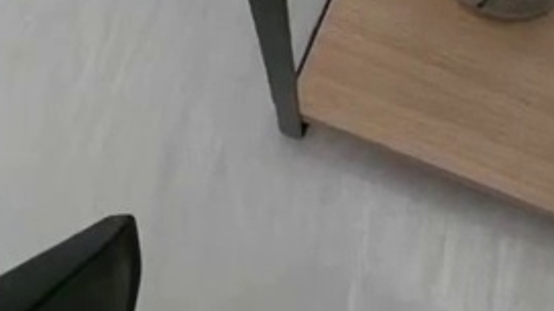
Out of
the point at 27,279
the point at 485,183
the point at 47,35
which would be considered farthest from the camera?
the point at 47,35

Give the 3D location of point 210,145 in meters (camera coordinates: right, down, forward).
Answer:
(-0.031, -0.005, 0.317)

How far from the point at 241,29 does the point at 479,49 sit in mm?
118

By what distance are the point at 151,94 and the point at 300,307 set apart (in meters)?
0.125

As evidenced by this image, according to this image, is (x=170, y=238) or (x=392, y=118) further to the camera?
(x=170, y=238)

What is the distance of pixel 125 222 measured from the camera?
0.105 meters

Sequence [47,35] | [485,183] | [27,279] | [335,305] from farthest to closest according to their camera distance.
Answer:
[47,35], [335,305], [485,183], [27,279]

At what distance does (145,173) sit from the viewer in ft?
1.037

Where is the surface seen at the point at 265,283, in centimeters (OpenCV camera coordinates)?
(-0.5, 5.8, 30.3)

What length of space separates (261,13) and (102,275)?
10.4 cm

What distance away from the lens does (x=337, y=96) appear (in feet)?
0.891

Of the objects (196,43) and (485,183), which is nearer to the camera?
(485,183)

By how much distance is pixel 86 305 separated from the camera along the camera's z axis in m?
0.085

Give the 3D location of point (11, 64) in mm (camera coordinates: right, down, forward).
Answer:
(-132, -46, 331)

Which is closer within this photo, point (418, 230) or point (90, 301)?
point (90, 301)

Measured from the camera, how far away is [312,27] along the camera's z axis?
1.067 ft

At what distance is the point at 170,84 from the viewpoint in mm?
325

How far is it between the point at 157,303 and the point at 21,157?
0.097 m

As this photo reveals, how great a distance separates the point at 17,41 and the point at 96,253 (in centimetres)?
27.5

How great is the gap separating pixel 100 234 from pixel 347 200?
21.9 cm

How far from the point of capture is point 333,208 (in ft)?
1.011

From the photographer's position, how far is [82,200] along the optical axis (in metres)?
0.315

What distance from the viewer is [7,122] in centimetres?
32.5
